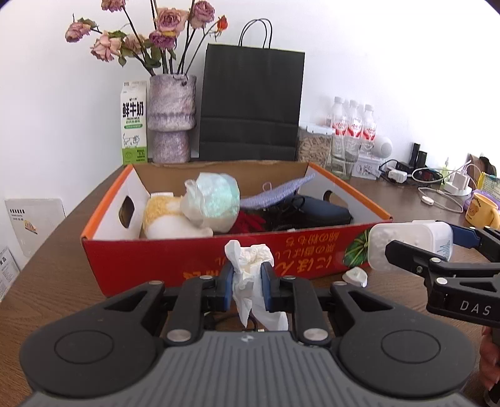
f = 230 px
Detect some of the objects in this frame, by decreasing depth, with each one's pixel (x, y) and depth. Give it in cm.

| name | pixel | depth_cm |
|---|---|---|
| clear plastic bottle | [369, 125] | 66.3 |
| clear plastic bottle | [352, 137] | 66.0 |
| clear plastic bottle | [338, 116] | 64.3 |
| white power adapter | [399, 176] | 63.2 |
| milk carton | [133, 135] | 55.1 |
| black paper bag | [251, 96] | 53.9 |
| black pouch | [296, 211] | 29.2 |
| plush toy | [163, 218] | 24.2 |
| crumpled plastic bag | [212, 201] | 22.4 |
| red cardboard box | [120, 260] | 17.4 |

